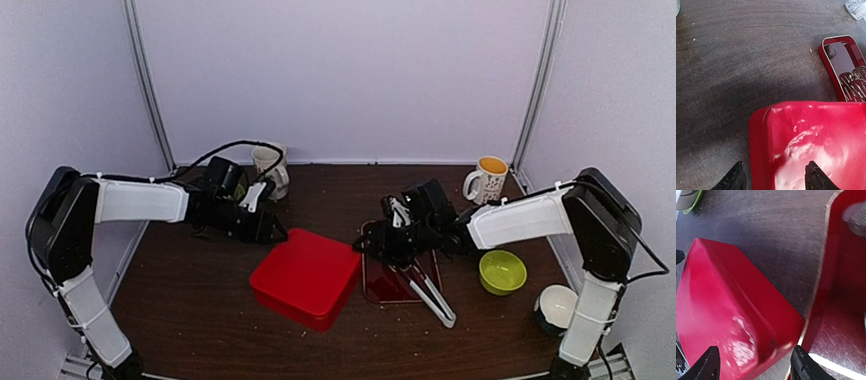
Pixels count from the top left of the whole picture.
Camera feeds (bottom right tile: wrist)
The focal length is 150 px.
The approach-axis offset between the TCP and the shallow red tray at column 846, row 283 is 0.039 m.
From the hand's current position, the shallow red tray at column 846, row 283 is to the right.
